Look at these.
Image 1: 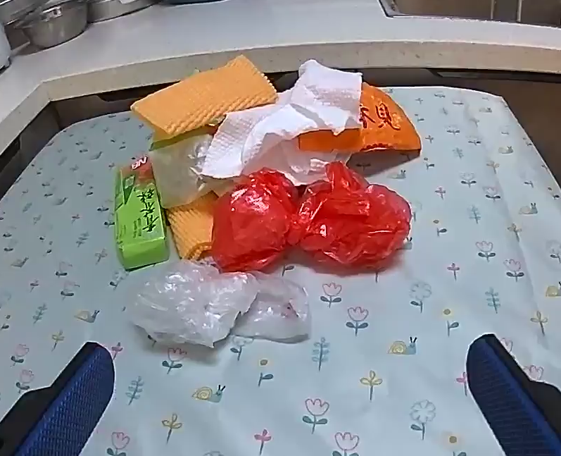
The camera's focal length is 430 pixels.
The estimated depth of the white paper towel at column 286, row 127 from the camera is 34.4cm.
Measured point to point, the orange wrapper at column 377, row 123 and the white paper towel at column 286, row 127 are 10.7cm apart.
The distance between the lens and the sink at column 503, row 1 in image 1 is 85.6cm.
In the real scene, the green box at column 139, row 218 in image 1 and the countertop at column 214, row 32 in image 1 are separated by 38.4cm, point to point.
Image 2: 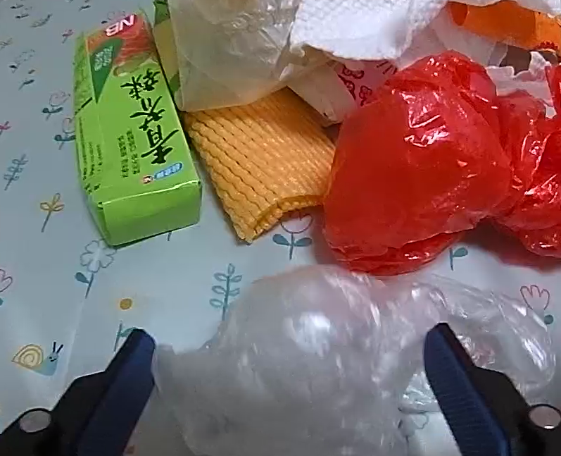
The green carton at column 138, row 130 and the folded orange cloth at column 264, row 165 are 6.3cm apart.
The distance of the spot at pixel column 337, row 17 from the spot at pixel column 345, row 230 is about 8.1cm.
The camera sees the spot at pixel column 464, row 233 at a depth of 17.7cm.
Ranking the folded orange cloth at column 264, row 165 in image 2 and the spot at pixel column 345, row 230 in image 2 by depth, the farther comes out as the folded orange cloth at column 264, row 165 in image 2.
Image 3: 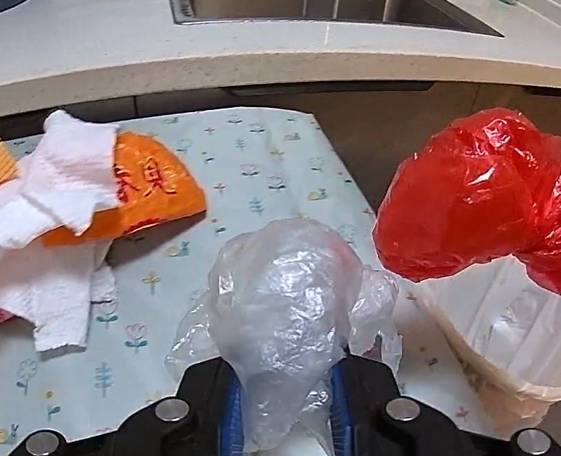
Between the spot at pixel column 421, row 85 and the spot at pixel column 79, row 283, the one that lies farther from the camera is the spot at pixel column 421, row 85.
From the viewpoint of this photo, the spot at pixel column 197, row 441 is 7.6cm away.
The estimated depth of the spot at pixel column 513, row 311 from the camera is 48.0cm.
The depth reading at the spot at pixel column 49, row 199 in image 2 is 18.8cm.
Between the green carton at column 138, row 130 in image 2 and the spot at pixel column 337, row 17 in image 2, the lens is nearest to the spot at pixel column 337, row 17 in image 2.
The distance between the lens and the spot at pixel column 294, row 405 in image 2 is 10.0cm.
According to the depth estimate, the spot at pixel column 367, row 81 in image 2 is 18.2cm from the camera.
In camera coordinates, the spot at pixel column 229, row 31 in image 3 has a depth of 50.6cm.
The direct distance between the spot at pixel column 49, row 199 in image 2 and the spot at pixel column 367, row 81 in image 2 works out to 15.9cm.
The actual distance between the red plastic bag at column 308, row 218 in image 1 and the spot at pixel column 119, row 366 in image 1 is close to 18.3cm.
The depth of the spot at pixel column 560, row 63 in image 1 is 50.9cm.
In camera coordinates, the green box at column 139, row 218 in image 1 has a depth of 39.8cm.
